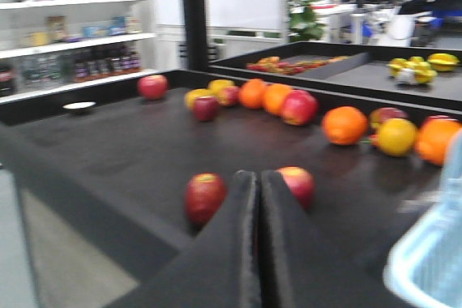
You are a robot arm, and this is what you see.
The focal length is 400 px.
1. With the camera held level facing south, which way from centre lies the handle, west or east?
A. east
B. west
B.
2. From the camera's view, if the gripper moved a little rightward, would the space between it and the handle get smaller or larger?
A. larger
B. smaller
B.
